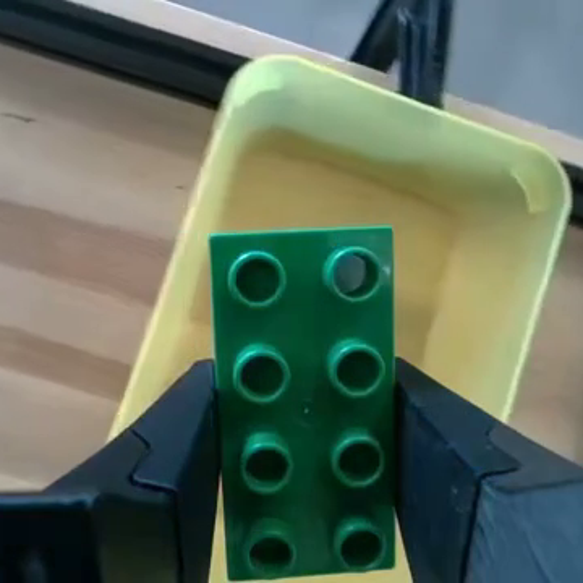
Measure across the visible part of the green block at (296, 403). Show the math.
Actual size ~ 2.9 cm
Edge pixels: (219, 407), (392, 399)
Size in pixels = sqrt((392 - 219)**2 + (407 - 399)**2) = 173 px
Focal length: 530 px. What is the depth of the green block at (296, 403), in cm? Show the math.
Distance from the camera = focal length * actual size / size in pixels = 530 * 2.9 / 173 = 8.9 cm
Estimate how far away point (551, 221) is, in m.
0.189
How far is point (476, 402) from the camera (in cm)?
20.1
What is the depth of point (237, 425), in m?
0.087
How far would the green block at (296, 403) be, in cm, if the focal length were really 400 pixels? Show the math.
Distance from the camera = focal length * actual size / size in pixels = 400 * 2.9 / 173 = 6.7 cm
